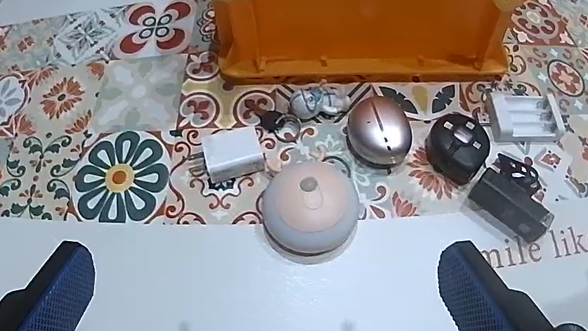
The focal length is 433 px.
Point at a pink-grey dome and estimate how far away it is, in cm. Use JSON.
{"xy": [310, 209], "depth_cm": 30.2}
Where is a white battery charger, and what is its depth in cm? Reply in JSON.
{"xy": [528, 119], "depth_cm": 35.9}
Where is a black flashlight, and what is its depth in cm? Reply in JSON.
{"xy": [511, 204], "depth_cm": 29.2}
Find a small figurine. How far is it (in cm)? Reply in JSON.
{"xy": [316, 102], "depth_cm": 37.2}
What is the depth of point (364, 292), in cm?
29.4
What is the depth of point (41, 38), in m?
0.50
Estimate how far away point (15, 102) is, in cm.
43.5
